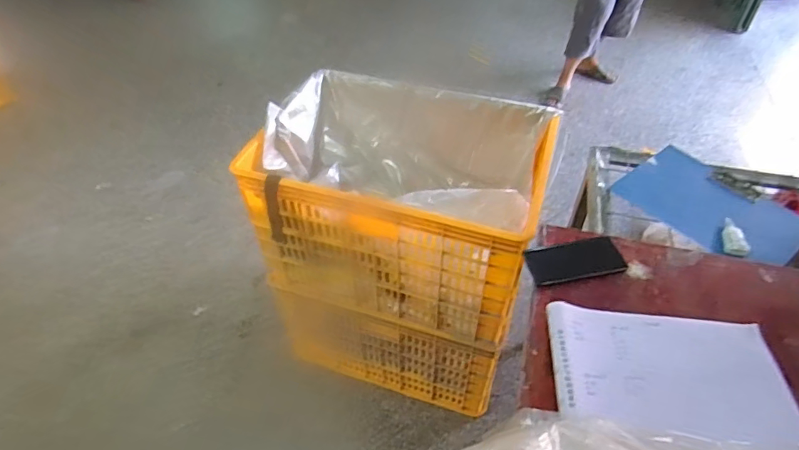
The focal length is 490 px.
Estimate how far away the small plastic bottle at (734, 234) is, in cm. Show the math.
Edge pixels: (730, 218), (730, 255)
Physical size ≈ 6.9 cm
Size in pixels = 255 − 218 = 37 px
Depth = focal length × physical size ÷ size in pixels = 490 × 6.9 ÷ 37 = 91.4 cm
